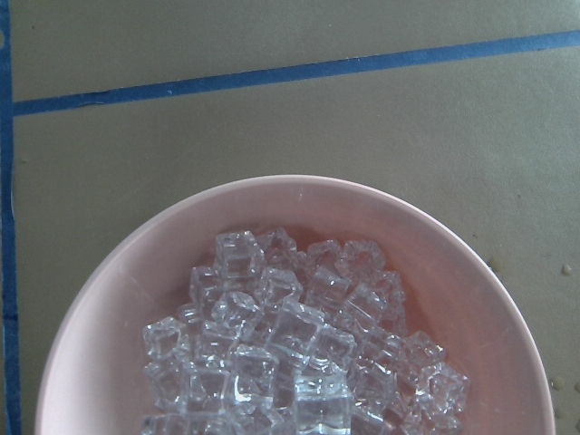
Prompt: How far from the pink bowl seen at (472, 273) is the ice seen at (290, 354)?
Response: 9.9cm

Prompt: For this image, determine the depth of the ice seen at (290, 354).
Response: 21.5cm

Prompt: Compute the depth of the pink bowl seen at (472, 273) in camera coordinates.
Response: 17.2cm

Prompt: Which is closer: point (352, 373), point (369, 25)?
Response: point (352, 373)

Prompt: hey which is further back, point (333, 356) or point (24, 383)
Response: point (24, 383)

